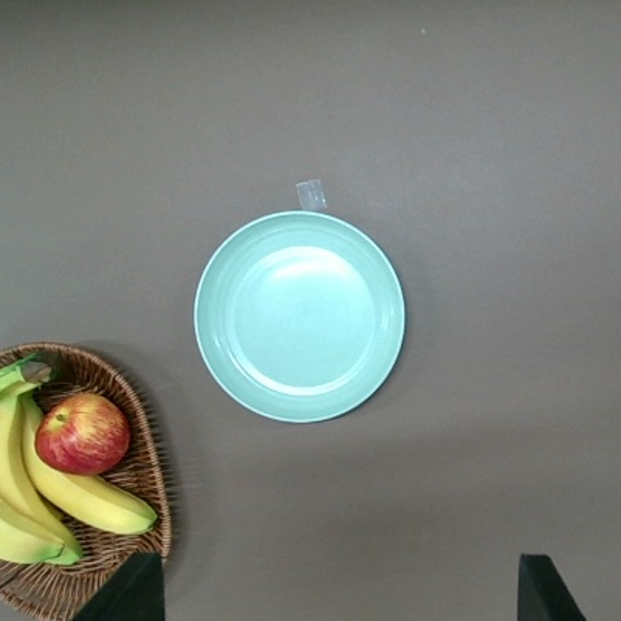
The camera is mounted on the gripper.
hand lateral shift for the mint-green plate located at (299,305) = 6.9 centimeters to the left.
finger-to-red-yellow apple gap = 44.3 centimeters.
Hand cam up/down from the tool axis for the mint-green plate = Up.
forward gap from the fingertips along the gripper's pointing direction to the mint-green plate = 42.2 centimeters.
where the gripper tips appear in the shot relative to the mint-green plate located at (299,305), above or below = Below.
